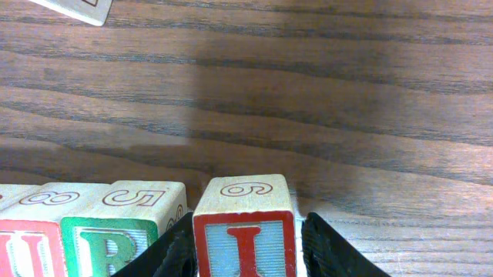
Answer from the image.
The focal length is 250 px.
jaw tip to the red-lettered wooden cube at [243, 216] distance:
1.0in
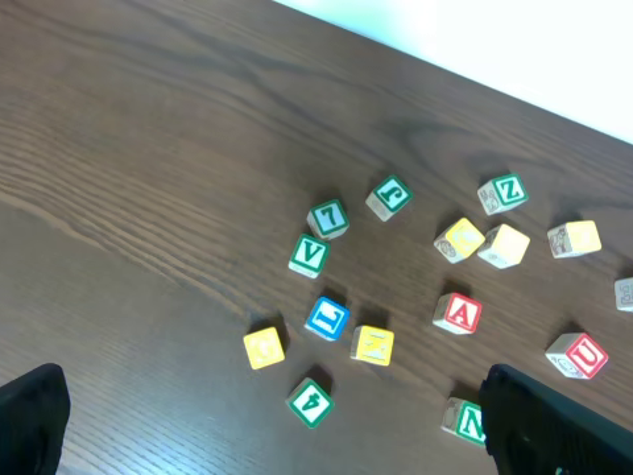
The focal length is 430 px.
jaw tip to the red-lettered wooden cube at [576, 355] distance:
16.1in
